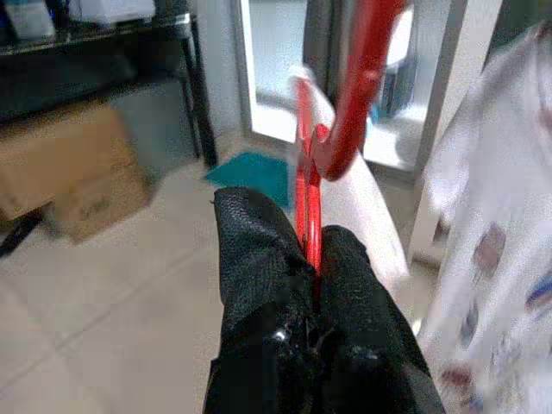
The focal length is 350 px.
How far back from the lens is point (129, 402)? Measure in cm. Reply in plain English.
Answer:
Its depth is about 82.0 cm.
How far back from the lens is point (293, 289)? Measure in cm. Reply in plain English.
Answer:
Its depth is about 6.7 cm.
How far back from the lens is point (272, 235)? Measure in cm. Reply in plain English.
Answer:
Its depth is about 8.3 cm.
